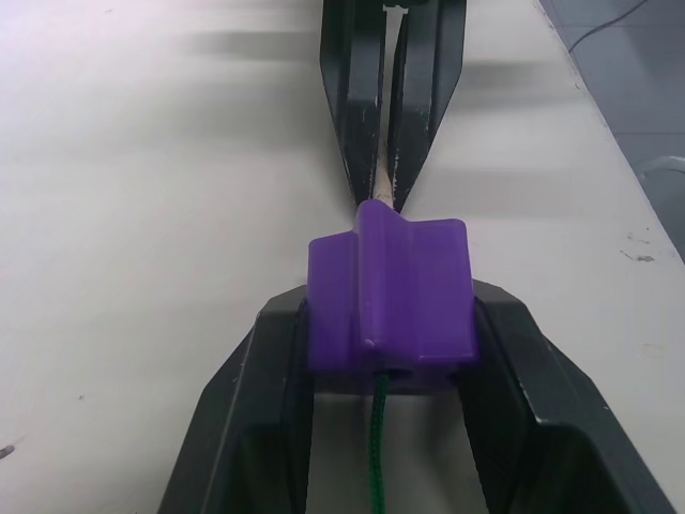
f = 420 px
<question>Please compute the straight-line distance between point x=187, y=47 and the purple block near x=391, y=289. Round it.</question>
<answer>14 centimeters</answer>
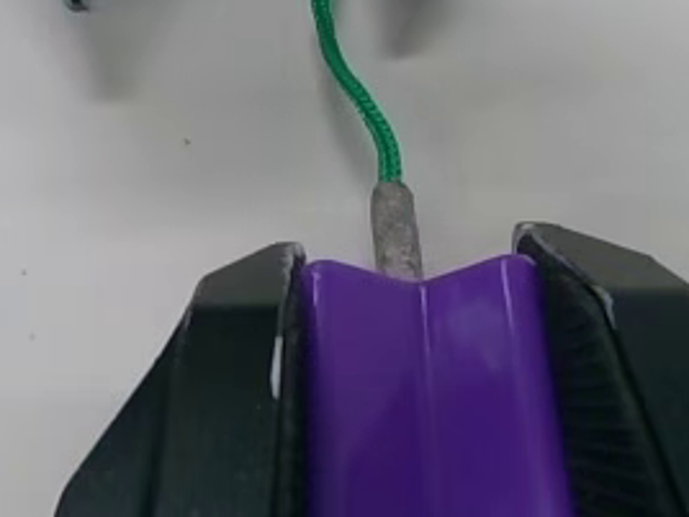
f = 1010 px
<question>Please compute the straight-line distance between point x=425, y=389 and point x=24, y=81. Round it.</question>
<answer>9 centimeters</answer>
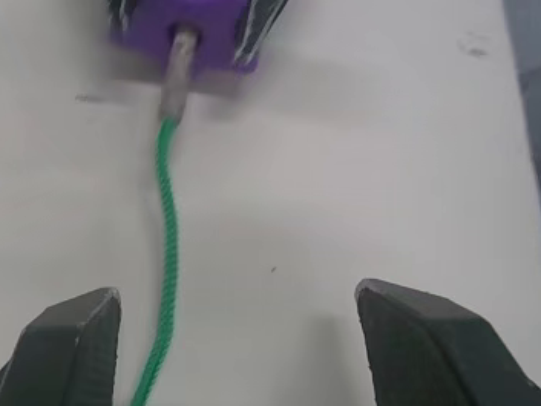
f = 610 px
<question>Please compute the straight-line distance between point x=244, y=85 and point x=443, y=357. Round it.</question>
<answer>9 centimeters</answer>
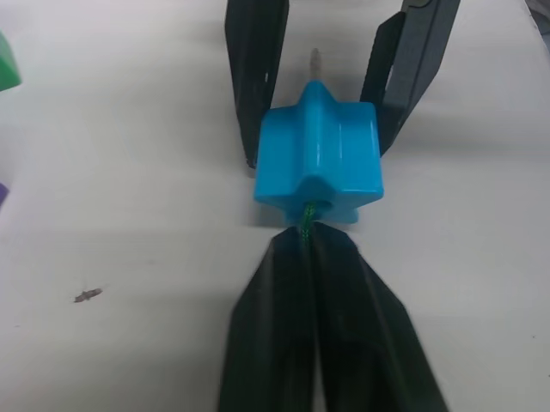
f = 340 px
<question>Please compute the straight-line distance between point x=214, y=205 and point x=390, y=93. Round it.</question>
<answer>6 centimeters</answer>
